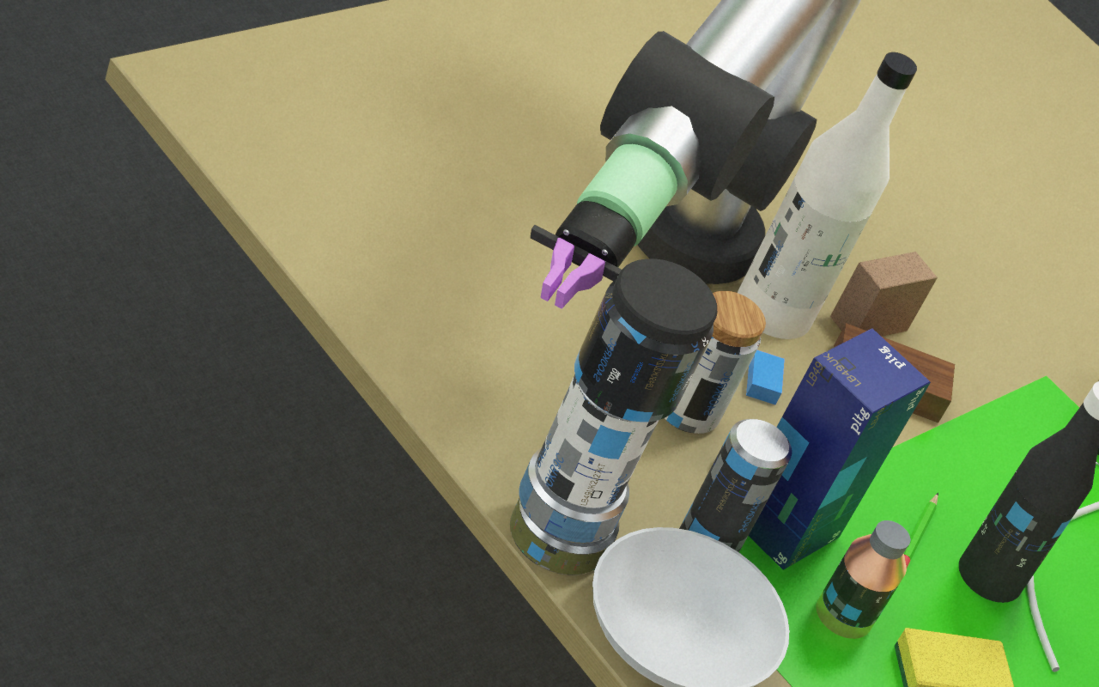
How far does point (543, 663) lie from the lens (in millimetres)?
2764

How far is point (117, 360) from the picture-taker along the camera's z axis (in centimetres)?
289.1

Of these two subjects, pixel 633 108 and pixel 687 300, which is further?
pixel 633 108

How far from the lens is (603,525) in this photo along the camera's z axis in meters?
1.976

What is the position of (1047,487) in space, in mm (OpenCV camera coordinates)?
(410, 118, 2051)

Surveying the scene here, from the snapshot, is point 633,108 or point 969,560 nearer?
point 633,108

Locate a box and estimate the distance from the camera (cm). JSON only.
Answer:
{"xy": [884, 294], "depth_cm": 229.5}

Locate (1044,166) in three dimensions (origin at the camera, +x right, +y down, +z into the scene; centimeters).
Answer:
(52.5, -18.8, 264.4)

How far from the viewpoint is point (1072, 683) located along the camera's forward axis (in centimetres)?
210.0

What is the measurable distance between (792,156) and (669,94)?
0.313m

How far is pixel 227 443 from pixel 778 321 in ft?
2.682

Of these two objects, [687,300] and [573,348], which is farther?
[573,348]

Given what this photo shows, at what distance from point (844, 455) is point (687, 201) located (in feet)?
1.290

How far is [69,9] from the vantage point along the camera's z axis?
130.72 inches

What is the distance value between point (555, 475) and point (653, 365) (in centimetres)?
15.9

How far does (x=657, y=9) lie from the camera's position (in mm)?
2628

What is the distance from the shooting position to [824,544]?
2120 mm

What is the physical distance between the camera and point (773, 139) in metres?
2.229
